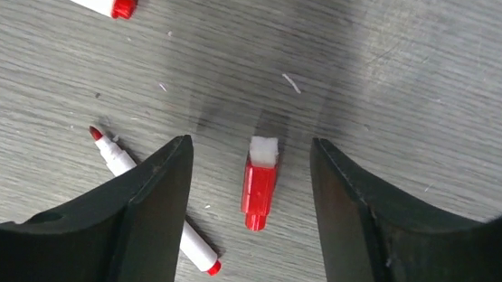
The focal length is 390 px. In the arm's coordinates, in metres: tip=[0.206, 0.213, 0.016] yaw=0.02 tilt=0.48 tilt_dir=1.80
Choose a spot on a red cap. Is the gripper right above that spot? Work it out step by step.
Red cap: at (259, 185)
Going straight down, the gripper lands at: (249, 145)
Gap right in the image ~ 0.005 m
Gap up in the image ~ -0.014 m
Image right, in the arm's axes = (cos(yaw), sin(yaw)) = (cos(0.02), sin(0.02)) = (1.000, 0.020)
Image up, in the arm's axes = (-sin(yaw), cos(yaw)) = (-0.020, 1.000)
Move = gap right * image right + gap up * image up = 0.005 * (1.000, 0.020) + (-0.014) * (-0.020, 1.000) = (0.005, -0.014) m
Goal = tip + move = (0.206, 0.213) + (0.005, -0.014) = (0.211, 0.199) m
Length of the move = sqrt(0.005**2 + (-0.014)**2) = 0.015 m
Lined up (within 0.02 m)? 0.015 < 0.02, so yes
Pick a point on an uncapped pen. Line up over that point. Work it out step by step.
Uncapped pen: at (115, 155)
Going straight down, the gripper lands at: (249, 145)
Gap right in the image ~ -0.054 m
Gap up in the image ~ -0.007 m
Image right, in the arm's axes = (cos(yaw), sin(yaw)) = (cos(0.02), sin(0.02)) = (1.000, 0.020)
Image up, in the arm's axes = (-sin(yaw), cos(yaw)) = (-0.020, 1.000)
Move = gap right * image right + gap up * image up = -0.054 * (1.000, 0.020) + (-0.007) * (-0.020, 1.000) = (-0.054, -0.008) m
Goal = tip + move = (0.206, 0.213) + (-0.054, -0.008) = (0.152, 0.205) m
Length of the move = sqrt((-0.054)**2 + (-0.008)**2) = 0.055 m
Lined up before the move (within 0.02 m)? 0.055 >= 0.02, so no
